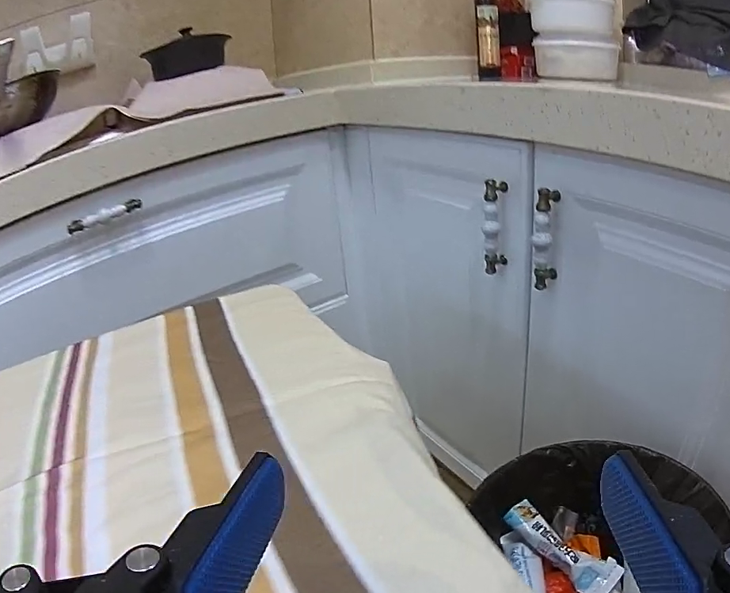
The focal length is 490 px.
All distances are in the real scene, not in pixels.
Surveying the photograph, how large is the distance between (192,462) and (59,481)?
0.103m

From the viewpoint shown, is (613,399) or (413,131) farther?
(413,131)

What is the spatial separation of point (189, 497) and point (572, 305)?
440mm

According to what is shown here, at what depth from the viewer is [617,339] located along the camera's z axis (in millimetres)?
472

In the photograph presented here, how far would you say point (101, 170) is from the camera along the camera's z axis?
59.5 cm

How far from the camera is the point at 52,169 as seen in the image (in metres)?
0.553

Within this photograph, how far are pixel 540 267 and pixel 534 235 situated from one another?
0.039 m

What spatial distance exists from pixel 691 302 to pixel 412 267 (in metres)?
0.448

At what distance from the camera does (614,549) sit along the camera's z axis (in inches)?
16.67

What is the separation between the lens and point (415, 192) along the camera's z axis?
695mm

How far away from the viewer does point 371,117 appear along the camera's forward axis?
2.275 ft

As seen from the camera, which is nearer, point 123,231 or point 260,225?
point 123,231

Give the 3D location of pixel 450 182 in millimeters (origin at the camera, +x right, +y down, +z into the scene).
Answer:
(109, -150, 620)

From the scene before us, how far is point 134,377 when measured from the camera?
14.53 inches

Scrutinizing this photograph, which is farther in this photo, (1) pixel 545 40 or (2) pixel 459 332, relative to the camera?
(1) pixel 545 40

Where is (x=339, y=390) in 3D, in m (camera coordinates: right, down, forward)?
(-0.018, 0.062, 0.320)

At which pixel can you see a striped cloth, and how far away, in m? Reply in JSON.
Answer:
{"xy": [86, 455], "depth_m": 0.285}

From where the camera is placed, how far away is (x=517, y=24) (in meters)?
0.837
